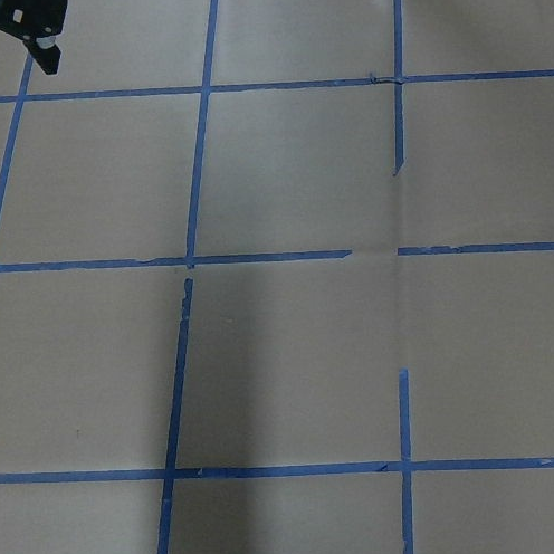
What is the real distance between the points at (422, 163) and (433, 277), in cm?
14.9
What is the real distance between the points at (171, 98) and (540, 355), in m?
0.558
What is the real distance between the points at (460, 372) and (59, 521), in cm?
43.2
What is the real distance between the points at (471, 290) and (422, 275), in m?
0.057
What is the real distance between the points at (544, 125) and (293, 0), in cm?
38.1
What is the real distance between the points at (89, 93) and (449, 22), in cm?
47.2
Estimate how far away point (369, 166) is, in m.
0.935
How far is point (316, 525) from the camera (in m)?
0.768
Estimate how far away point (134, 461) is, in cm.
80.3
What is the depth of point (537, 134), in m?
0.941
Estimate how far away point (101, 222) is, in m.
0.922
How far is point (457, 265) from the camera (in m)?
0.871
